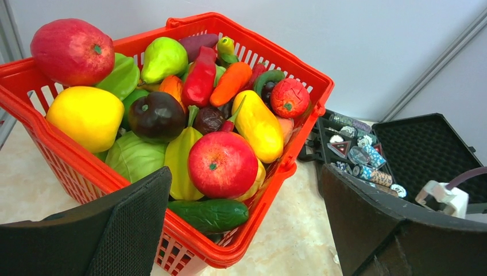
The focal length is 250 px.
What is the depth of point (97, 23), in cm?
55.0
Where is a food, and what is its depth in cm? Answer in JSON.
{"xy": [72, 47], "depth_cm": 25.3}
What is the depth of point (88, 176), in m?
0.213
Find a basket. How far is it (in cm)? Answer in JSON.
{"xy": [180, 254], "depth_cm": 28.3}
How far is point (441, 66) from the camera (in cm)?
84.2
